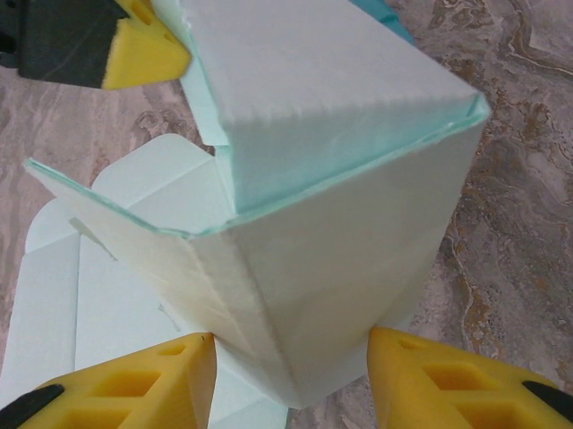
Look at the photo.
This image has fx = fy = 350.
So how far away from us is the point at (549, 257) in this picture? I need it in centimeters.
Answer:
21.7
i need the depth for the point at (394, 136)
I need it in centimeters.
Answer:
6.1
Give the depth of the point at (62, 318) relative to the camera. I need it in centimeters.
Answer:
29.1
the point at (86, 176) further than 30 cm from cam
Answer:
yes
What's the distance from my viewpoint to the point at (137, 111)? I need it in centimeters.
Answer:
37.2
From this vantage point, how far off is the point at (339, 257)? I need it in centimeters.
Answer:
7.1
